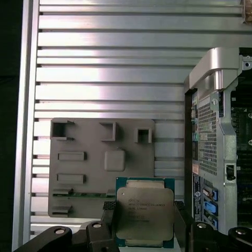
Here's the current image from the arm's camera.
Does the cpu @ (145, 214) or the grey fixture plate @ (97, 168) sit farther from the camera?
The grey fixture plate

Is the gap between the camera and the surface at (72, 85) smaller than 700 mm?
Yes

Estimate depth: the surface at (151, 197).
Roughly 152 mm

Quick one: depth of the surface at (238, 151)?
Roughly 410 mm

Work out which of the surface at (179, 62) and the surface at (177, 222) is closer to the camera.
The surface at (177, 222)

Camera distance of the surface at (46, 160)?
Roughly 447 mm

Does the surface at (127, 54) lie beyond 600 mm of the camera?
No

